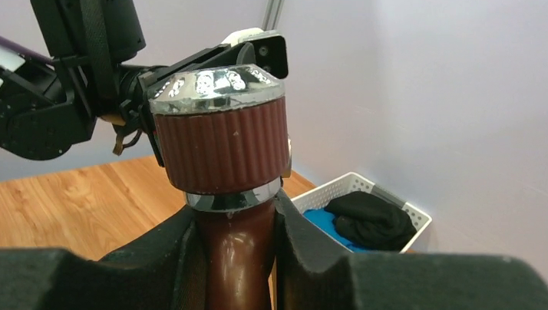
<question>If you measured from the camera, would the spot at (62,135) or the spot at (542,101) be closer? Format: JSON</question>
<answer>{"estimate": "spot at (62,135)"}</answer>
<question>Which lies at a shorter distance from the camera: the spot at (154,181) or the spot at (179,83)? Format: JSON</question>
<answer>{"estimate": "spot at (179,83)"}</answer>
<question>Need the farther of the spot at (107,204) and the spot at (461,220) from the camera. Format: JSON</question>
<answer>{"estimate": "spot at (461,220)"}</answer>
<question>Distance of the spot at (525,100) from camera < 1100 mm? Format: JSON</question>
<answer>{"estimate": true}</answer>
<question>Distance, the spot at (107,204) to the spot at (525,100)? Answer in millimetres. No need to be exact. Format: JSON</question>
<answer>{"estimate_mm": 784}</answer>
